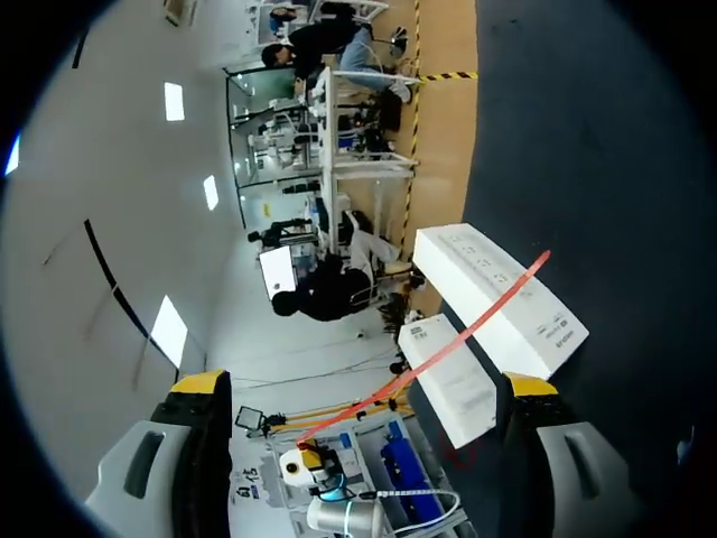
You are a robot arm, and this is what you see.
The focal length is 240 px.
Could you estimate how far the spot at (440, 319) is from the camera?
0.50m.

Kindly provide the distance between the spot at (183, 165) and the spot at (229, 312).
~2.49m

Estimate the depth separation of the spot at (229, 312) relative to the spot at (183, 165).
The gap is 0.93m.

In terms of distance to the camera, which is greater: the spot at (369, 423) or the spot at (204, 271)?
The spot at (204, 271) is further.

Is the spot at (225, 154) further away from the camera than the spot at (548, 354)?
yes

